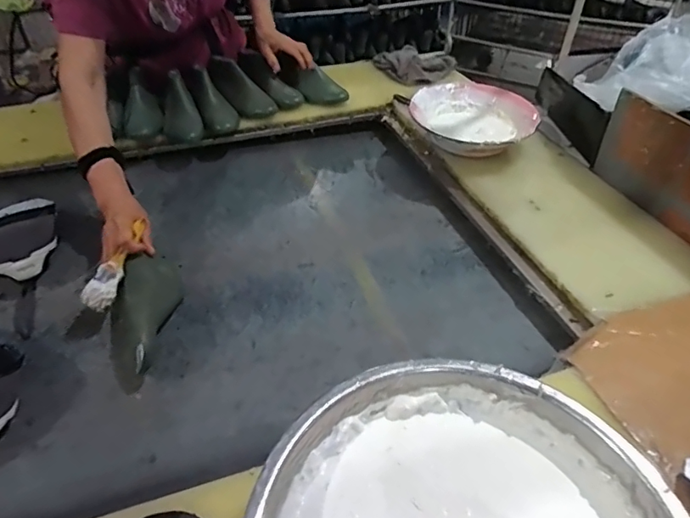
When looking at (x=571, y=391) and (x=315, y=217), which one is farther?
(x=315, y=217)

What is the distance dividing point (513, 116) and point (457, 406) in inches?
29.50

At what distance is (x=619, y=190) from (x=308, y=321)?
61.4cm

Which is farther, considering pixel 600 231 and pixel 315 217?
pixel 315 217

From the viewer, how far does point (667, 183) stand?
79.4 cm

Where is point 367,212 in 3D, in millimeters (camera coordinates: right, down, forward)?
(42, -89, 936)

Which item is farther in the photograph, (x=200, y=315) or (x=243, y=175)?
(x=243, y=175)

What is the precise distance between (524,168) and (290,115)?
51.7cm

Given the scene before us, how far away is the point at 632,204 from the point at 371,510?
72.0cm

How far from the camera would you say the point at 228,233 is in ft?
2.874

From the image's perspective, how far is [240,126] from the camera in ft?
3.460

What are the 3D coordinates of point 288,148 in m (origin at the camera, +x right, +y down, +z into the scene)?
(-0.127, -0.251, 1.101)

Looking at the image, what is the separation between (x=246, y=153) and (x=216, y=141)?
6.8 centimetres

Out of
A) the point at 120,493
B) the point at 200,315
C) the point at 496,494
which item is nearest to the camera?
the point at 496,494

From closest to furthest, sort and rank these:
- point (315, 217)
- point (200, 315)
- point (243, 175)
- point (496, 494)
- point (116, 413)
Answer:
point (496, 494)
point (116, 413)
point (200, 315)
point (315, 217)
point (243, 175)

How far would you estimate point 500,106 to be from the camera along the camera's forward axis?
3.455 ft

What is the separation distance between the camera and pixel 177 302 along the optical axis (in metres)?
0.743

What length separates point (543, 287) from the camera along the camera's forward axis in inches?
28.97

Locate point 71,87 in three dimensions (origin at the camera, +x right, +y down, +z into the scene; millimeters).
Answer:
(-432, -270, 769)

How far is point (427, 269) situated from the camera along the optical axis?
0.825m

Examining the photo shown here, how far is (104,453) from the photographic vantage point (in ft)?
1.859

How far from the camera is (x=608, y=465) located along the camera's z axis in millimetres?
430

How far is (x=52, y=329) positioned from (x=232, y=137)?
1.769 feet
